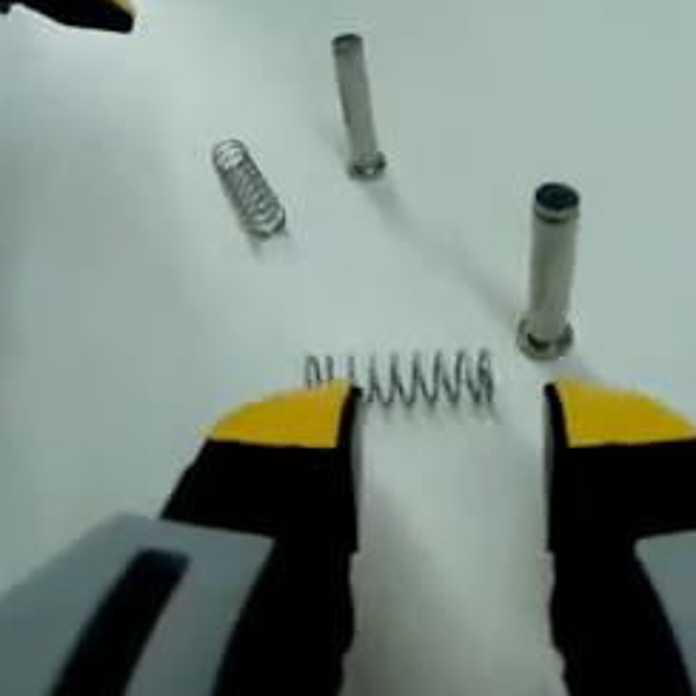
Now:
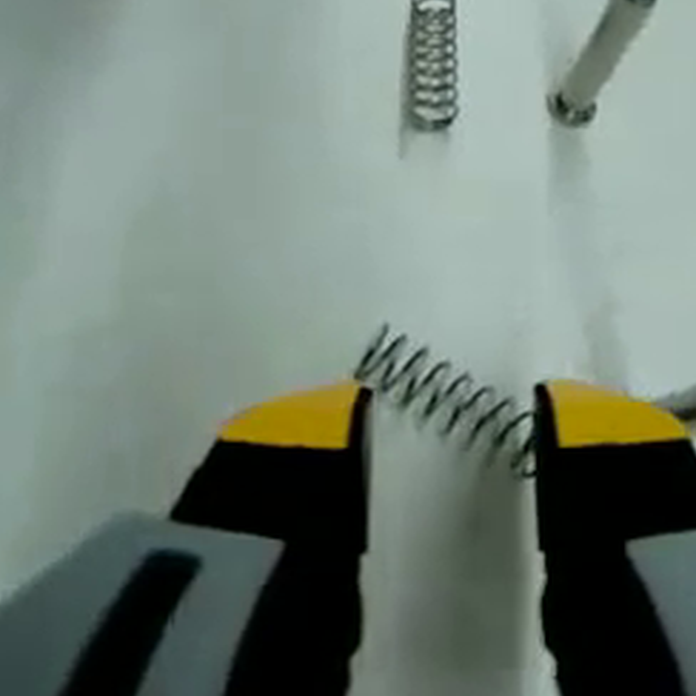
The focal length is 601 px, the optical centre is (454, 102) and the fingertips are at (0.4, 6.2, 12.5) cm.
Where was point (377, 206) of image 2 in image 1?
[261, 302]
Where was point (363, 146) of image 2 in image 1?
[230, 268]
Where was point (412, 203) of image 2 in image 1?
[284, 288]
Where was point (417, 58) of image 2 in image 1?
[240, 198]
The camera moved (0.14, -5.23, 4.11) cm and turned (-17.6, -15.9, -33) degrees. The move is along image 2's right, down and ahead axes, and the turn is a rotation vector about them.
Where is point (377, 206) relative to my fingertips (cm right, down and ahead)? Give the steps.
Same point in image 1: (261, 302)
Lens distortion: significant, but it mostly cancels in the depth
With the camera's turn undone = (261, 302) rotated by (17.6, 15.9, 33) degrees = (409, 34)
Shift in y = 34 - 206 = -172 px
Pixels from centre = 34 - 102 = -68 px
Depth = (focal length · move down - pixels from centre · move ahead) / shift = (601 · (-5.23) - (-68) · 4.11) / (-172) = (-3143.23 - (-279.48)) / (-172) = -2863.75 / (-172) = 16.6 cm
Right of the camera = (x - centre x) · depth / focal length = (377 - 454) · 16.6 / 601 = -2.1 cm
Down from the camera = (y - centre y) · depth / focal length = (206 - 102) · 16.6 / 601 = 2.9 cm
From the fingertips = (right, down, depth) - fingertips = (-2.1, 2.9, 16.6) - (0.4, 6.2, 12.5) = (-2.5, -3.3, 4.1) cm
Between the fingers? no
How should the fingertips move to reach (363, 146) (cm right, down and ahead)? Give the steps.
Same point in image 1: (230, 268)
Lens distortion: significant, but it mostly cancels in the depth
With the camera's turn undone = (230, 268) rotated by (17.6, 15.9, 33) degrees = (401, -8)
Shift in y = -8 - 146 = -154 px
Pixels from centre = -8 - 102 = -110 px
Depth = (focal length · move down - pixels from centre · move ahead) / shift = (601 · (-5.23) - (-110) · 4.11) / (-154) = (-3143.23 - (-452.1)) / (-154) = -2691.13 / (-154) = 17.5 cm
Right of the camera = (x - centre x) · depth / focal length = (363 - 454) · 17.5 / 601 = -2.6 cm
Down from the camera = (y - centre y) · depth / focal length = (146 - 102) · 17.5 / 601 = 1.3 cm
From the fingertips = (right, down, depth) - fingertips = (-2.6, 1.3, 17.5) - (0.4, 6.2, 12.5) = (-3.0, -4.9, 5.0) cm
Between the fingers? no
